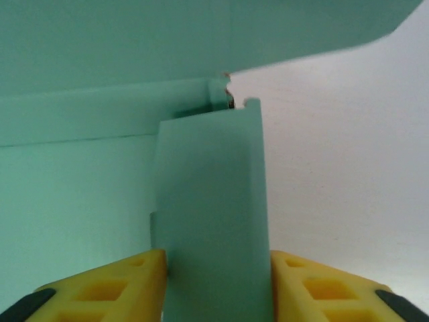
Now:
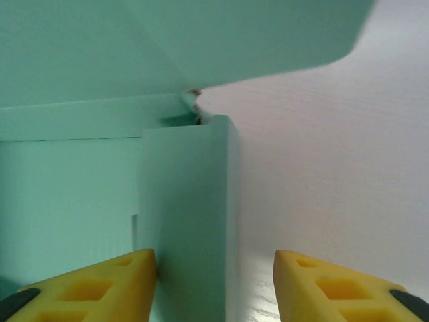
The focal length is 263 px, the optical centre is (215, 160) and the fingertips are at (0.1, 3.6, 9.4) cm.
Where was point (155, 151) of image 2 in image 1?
[177, 141]
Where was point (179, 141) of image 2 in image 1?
[204, 128]
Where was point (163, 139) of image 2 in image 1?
[187, 128]
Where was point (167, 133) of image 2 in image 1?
[192, 121]
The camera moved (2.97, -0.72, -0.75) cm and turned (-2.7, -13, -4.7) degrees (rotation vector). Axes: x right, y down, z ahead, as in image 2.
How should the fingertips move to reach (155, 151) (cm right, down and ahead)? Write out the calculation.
Match in image 1: (177, 141)
Lens distortion: small
Without the rotation = (177, 141) rotated by (2.7, 13, 4.7) degrees = (239, 128)
Disparity in x = 239 - 155 = 84 px
Pixels from centre = 239 - 215 = 24 px
Depth = (focal length * move right - pixels from centre * move ahead) / disparity = (263 * 2.97 - 24 * (-0.75)) / 84 = (781.11 - (-18)) / 84 = 799.11 / 84 = 9.5 cm
Right of the camera = (x - centre x) * depth / focal length = (155 - 215) * 9.5 / 263 = -2.2 cm
Down from the camera = (y - centre y) * depth / focal length = (151 - 160) * 9.5 / 263 = -0.3 cm
Offset = (right, down, depth) - fingertips = (-2.2, -0.3, 9.5) - (0.1, 3.6, 9.4) = (-2.3, -3.9, 0.1) cm
Is that point where the fingertips would close? no
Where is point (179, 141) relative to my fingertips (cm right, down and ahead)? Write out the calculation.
Match in image 1: (204, 128)
Lens distortion: small
Without the rotation = (204, 128) rotated by (2.7, 13, 4.7) degrees = (268, 116)
Disparity in x = 268 - 179 = 89 px
Pixels from centre = 268 - 215 = 53 px
Depth = (focal length * move right - pixels from centre * move ahead) / disparity = (263 * 2.97 - 53 * (-0.75)) / 89 = (781.11 - (-39.75)) / 89 = 820.86 / 89 = 9.2 cm
Right of the camera = (x - centre x) * depth / focal length = (179 - 215) * 9.2 / 263 = -1.3 cm
Down from the camera = (y - centre y) * depth / focal length = (141 - 160) * 9.2 / 263 = -0.7 cm
Offset = (right, down, depth) - fingertips = (-1.3, -0.7, 9.2) - (0.1, 3.6, 9.4) = (-1.4, -4.3, -0.2) cm
Is that point where the fingertips would close? no
